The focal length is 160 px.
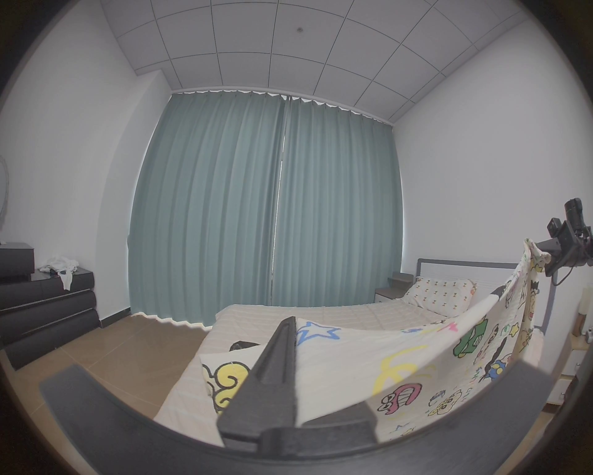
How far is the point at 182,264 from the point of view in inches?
56.08

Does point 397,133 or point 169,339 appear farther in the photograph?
point 397,133

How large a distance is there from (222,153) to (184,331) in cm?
191.6

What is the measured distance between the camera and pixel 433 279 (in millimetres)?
1303

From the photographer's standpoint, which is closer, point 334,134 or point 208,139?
point 208,139

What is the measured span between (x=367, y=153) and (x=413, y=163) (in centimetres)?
64.0

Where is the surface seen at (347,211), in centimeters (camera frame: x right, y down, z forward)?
(58.9, -29.2, 177.3)

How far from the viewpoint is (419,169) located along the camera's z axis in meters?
1.601

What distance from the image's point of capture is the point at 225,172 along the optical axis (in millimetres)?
1533

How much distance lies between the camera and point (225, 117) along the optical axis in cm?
155.0

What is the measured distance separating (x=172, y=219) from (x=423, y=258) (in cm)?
280.1

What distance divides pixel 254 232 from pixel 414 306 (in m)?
1.708

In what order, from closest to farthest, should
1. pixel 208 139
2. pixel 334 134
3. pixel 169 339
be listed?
1. pixel 169 339
2. pixel 208 139
3. pixel 334 134

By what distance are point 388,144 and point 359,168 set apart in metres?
0.769

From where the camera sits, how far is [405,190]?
187.7 cm

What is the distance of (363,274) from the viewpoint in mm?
1787

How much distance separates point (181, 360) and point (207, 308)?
61.4cm

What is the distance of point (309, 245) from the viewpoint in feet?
5.454

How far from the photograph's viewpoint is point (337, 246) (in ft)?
5.690

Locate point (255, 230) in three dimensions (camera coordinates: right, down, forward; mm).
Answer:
(-400, -69, 1563)

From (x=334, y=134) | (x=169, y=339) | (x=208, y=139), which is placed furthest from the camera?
(x=334, y=134)

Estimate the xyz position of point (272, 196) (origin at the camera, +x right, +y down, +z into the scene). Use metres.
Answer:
(-0.237, -0.419, 1.614)

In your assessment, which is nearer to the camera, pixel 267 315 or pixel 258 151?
pixel 267 315
